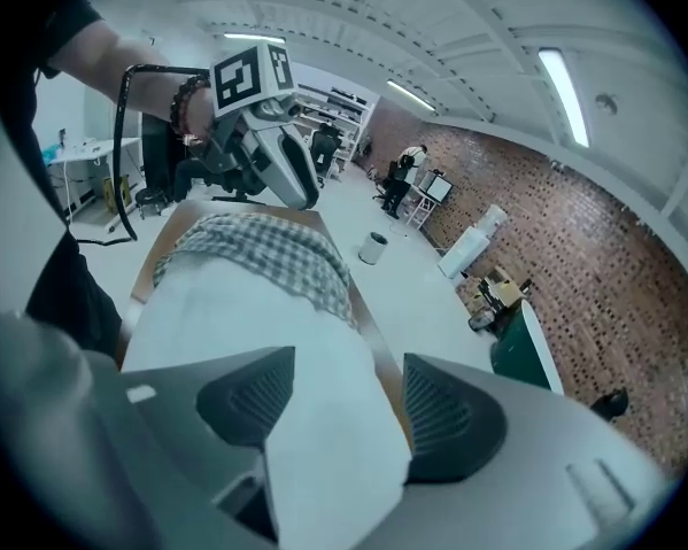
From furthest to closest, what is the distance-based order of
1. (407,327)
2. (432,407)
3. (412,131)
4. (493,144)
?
(412,131) → (493,144) → (407,327) → (432,407)

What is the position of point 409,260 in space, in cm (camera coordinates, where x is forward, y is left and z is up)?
(242.5, -95.2, 21.4)

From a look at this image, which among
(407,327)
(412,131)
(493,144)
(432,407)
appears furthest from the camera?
(412,131)

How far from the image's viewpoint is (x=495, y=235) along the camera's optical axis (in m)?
2.144

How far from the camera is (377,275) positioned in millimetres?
1884

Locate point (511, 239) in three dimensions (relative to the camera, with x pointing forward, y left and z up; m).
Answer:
(1.910, -2.470, 0.501)

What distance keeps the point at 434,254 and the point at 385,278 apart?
168.2 cm

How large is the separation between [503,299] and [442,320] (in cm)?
91.4

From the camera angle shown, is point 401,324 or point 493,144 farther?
point 493,144

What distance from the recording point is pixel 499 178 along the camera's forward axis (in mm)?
2056

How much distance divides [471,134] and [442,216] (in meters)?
1.953

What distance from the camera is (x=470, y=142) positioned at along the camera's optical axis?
98.63 inches

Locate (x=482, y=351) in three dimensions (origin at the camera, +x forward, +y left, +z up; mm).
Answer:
(1644, -1641, -942)

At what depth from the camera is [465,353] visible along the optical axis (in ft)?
5.040

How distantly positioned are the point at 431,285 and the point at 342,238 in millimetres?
1332

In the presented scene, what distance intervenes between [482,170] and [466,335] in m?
2.896

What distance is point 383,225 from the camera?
2927mm

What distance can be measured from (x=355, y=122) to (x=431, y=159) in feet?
6.623

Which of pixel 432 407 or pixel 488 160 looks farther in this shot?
pixel 488 160

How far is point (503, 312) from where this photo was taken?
1837 millimetres

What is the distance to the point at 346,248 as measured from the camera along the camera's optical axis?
2.023m

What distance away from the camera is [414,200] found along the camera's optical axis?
3.526 metres

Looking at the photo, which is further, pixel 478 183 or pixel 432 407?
pixel 478 183
